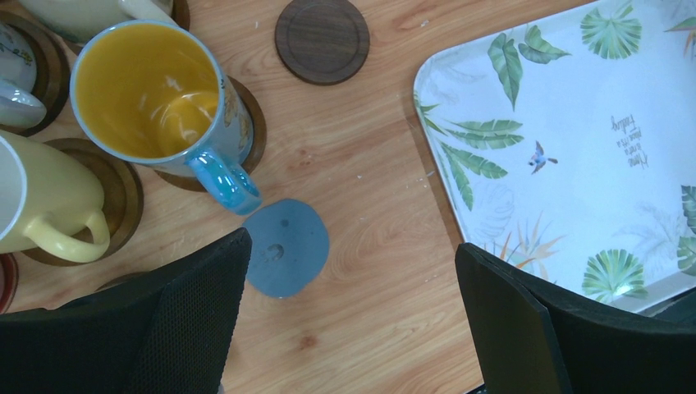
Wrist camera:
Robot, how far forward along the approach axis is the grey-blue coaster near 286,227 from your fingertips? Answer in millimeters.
around 109 mm
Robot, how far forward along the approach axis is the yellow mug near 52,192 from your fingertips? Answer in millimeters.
around 62 mm
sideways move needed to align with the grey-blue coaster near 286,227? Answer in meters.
left by 0.064 m
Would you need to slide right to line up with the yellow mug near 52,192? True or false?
false
